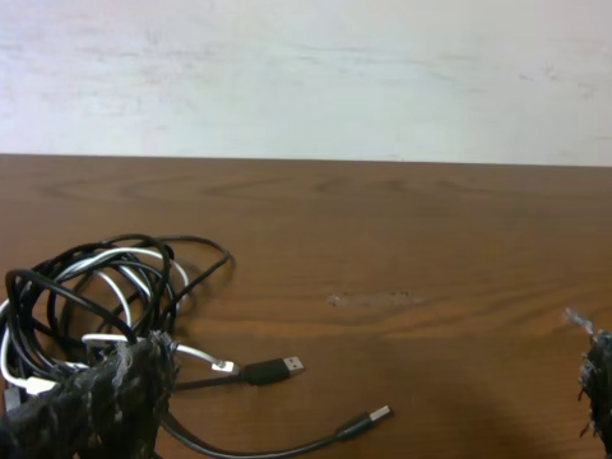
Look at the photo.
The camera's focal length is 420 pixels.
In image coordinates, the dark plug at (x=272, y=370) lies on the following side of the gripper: left.
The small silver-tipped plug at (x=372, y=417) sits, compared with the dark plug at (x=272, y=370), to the right in the photo.
